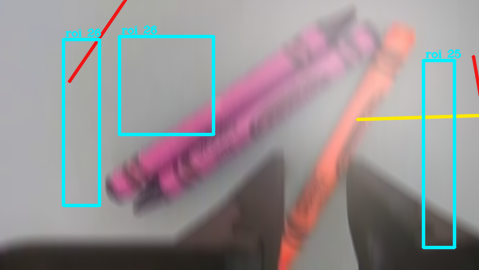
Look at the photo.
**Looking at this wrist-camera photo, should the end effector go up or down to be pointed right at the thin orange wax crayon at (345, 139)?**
Up.

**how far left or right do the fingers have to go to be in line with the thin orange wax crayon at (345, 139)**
Right: 1.0 centimeters.

